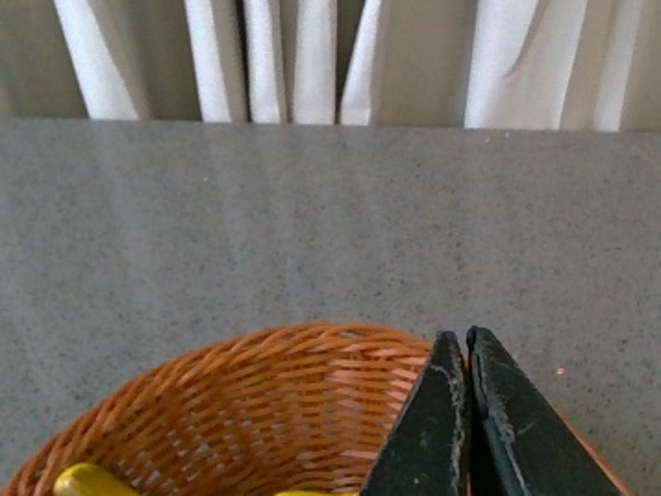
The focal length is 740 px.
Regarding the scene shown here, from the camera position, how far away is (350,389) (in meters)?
0.329

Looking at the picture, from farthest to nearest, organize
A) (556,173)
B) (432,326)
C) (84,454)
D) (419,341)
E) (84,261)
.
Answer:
(556,173)
(84,261)
(432,326)
(419,341)
(84,454)

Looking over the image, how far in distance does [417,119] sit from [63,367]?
31.9cm

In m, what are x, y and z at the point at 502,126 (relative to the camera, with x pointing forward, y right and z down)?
(0.568, 0.136, -0.096)

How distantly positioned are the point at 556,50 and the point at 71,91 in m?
0.409

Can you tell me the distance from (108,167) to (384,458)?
527 millimetres

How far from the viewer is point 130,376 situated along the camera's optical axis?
410mm

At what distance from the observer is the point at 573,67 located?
20.22 inches

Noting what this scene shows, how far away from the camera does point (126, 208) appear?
526 millimetres

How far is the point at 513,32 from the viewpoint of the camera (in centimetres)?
49.7

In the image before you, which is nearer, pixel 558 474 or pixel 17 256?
pixel 558 474

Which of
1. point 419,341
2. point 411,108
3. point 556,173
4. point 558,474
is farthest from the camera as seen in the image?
point 411,108

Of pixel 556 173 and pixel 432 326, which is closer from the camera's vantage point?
pixel 432 326

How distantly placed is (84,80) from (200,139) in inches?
4.30

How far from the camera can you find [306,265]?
1.531 feet

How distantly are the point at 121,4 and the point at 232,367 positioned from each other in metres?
0.360

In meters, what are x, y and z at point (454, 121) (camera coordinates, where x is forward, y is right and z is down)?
(0.585, 0.101, -0.103)

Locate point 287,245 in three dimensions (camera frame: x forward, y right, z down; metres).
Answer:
(0.484, -0.027, -0.003)

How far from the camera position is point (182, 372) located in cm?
32.1

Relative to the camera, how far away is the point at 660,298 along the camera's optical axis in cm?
42.1

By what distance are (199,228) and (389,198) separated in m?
0.131

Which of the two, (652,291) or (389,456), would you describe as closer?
(389,456)

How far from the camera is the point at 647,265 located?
0.444 metres
